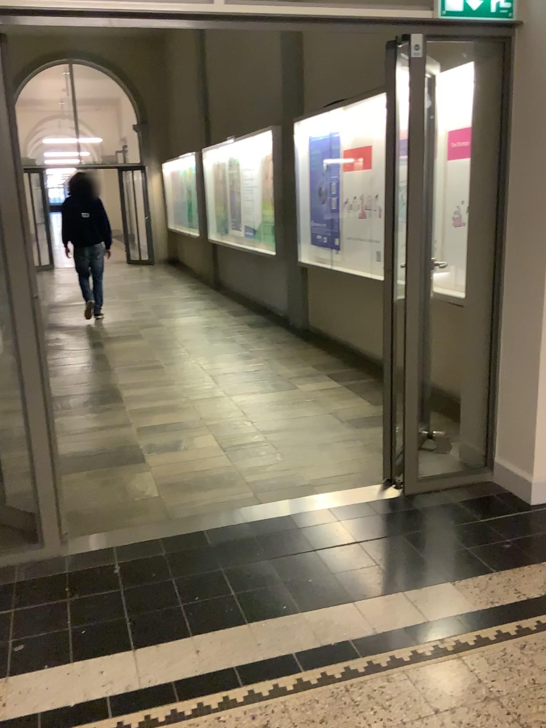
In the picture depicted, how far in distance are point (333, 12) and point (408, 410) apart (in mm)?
1794

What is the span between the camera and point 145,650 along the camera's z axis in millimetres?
2334

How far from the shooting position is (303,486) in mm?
3610

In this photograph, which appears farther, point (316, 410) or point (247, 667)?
point (316, 410)

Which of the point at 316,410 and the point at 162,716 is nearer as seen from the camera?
the point at 162,716

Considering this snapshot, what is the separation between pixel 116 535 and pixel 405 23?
2559 millimetres

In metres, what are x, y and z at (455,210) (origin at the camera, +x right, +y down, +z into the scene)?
(0.94, -0.80, 3.63)

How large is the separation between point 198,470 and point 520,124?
2361 millimetres

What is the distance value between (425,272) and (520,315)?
48 cm

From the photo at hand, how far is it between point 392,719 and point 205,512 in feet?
5.04

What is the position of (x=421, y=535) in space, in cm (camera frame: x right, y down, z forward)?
(65, 75, 305)

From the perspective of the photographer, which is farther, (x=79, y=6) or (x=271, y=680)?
(x=79, y=6)

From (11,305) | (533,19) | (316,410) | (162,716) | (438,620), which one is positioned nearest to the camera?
(162,716)

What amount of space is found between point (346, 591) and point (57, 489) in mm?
1730

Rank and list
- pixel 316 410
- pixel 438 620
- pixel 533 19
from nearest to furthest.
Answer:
1. pixel 438 620
2. pixel 533 19
3. pixel 316 410

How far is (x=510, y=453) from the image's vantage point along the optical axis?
3.42 m

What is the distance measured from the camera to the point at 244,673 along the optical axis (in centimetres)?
221

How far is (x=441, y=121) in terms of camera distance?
11.7 ft

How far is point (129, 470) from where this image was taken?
3895mm

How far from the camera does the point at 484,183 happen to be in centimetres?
341

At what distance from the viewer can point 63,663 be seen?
7.49ft

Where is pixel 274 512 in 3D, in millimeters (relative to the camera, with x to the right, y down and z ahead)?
(5, 709, 3327)

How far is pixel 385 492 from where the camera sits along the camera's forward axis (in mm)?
3483
